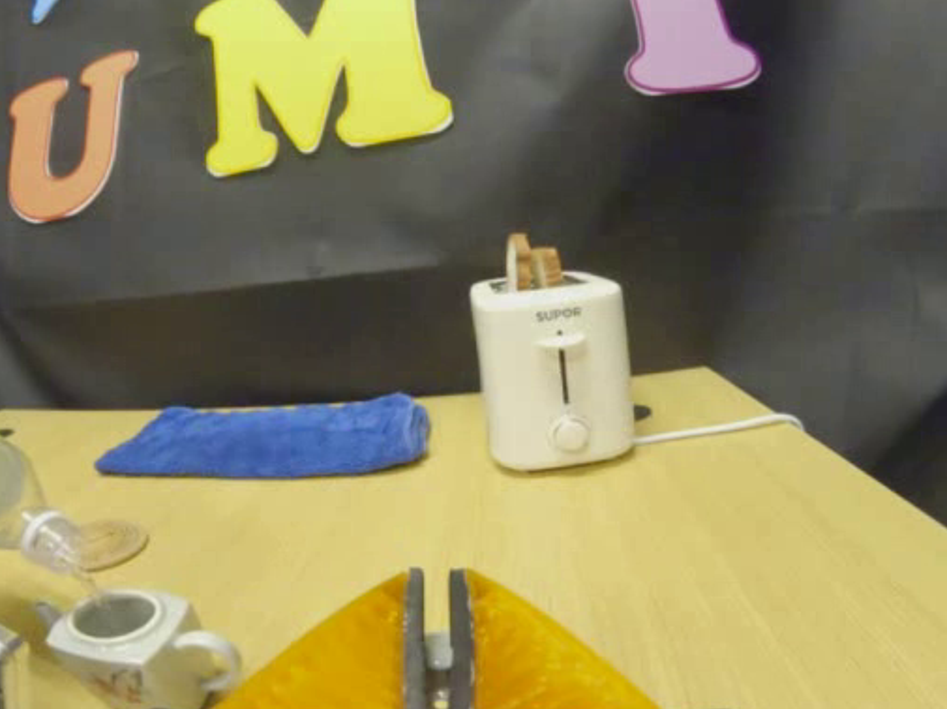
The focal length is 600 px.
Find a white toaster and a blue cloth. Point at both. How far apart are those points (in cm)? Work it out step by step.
White toaster: pixel (554, 349), depth ≈ 45.3 cm
Blue cloth: pixel (319, 439), depth ≈ 57.3 cm
Difference in the image plane ≈ 23.7 cm
Depth difference = 57.3 - 45.3 = 12.0 cm
Total distance = √(difference in the image plane² + depth difference²) = √(23.7² + 12.0²) = 26.6 cm
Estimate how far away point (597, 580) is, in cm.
29.4
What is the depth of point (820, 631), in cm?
19.7
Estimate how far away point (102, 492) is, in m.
0.483
